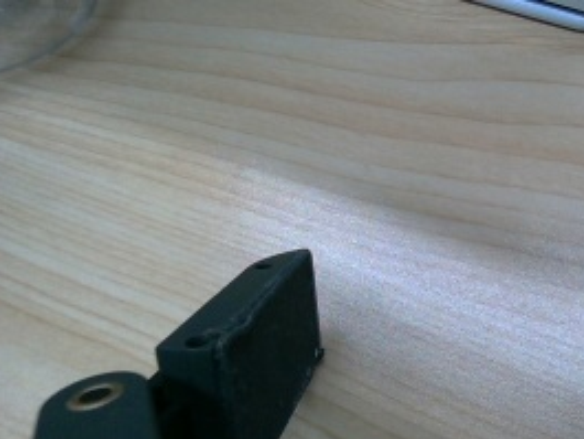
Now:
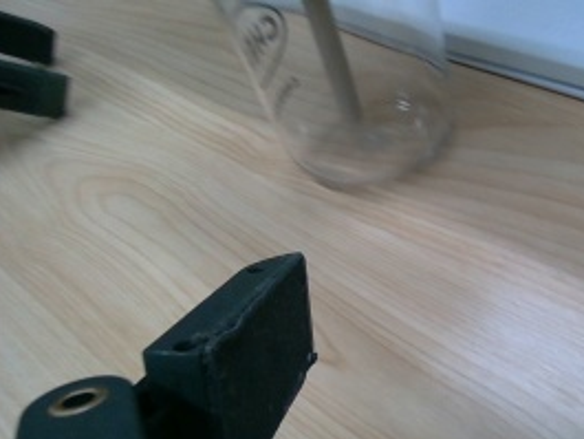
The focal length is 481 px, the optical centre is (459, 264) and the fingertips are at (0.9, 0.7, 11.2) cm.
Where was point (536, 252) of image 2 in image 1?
[213, 146]
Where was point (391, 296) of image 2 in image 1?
[11, 227]
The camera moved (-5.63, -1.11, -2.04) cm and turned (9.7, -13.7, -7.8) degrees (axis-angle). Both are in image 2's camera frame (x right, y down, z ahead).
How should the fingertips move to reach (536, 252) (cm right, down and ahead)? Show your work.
In image 1: (213, 146)
Lens distortion: small
Corrected for the turn = (213, 146) rotated by (-9.7, 13.7, 7.8) degrees = (360, 215)
Parallax in x = 360 − 536 = -176 px
Pixels from centre = 360 − 459 = -99 px
Depth = (focal length × move right − pixels from centre × move ahead) ÷ parallax = (481 × (-5.63) − (-99) × (-2.04)) ÷ (-176) = (-2708.03 − 201.96) ÷ (-176) = -2909.99 ÷ (-176) = 16.5 cm
Right of the camera = (x − centre x) × depth ÷ focal length = (536 − 459) × 16.5 ÷ 481 = 2.6 cm
Down from the camera = (y − centre y) × depth ÷ focal length = (252 − 264) × 16.5 ÷ 481 = -0.4 cm
From the fingertips = (right, down, depth) − fingertips = (2.6, -0.4, 16.5) − (0.9, 0.7, 11.2) = (1.7, -1.1, 5.3) cm
Would closing now pinch that exact spot? no
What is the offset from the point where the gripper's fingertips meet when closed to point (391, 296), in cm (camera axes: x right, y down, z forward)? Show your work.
In image 1: (11, 227)
Lens distortion: small
Corrected for the turn = (11, 227) rotated by (-9.7, 13.7, 7.8) degrees = (194, 265)
Parallax in x = 194 − 391 = -197 px
Pixels from centre = 194 − 459 = -265 px
Depth = (focal length × move right − pixels from centre × move ahead) ÷ parallax = (481 × (-5.63) − (-265) × (-2.04)) ÷ (-197) = (-2708.03 − 540.6) ÷ (-197) = -3248.63 ÷ (-197) = 16.5 cm
Right of the camera = (x − centre x) × depth ÷ focal length = (391 − 459) × 16.5 ÷ 481 = -2.3 cm
Down from the camera = (y − centre y) × depth ÷ focal length = (296 − 264) × 16.5 ÷ 481 = 1.1 cm
From the fingertips = (right, down, depth) − fingertips = (-2.3, 1.1, 16.5) − (0.9, 0.7, 11.2) = (-3.2, 0.4, 5.3) cm
Would closing now pinch that exact spot? no
